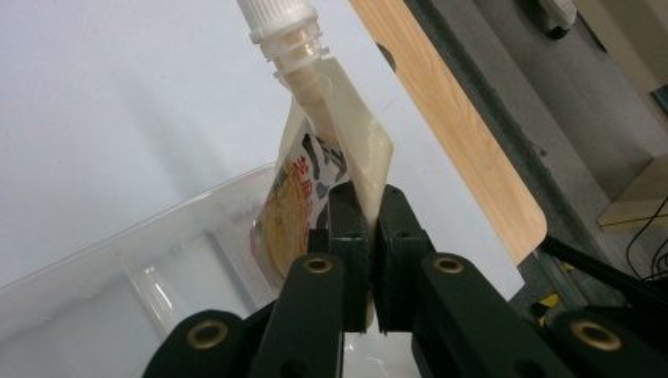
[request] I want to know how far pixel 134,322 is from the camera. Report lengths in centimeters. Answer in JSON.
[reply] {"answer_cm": 20.2}
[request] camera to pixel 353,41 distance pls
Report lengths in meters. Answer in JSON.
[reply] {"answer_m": 0.318}
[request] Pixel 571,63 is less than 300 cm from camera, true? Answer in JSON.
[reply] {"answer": true}
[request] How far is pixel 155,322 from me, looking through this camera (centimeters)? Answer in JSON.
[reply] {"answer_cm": 20.5}
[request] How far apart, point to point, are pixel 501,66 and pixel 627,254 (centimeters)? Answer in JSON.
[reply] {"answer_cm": 83.8}
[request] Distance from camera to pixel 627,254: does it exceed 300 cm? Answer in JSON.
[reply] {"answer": false}
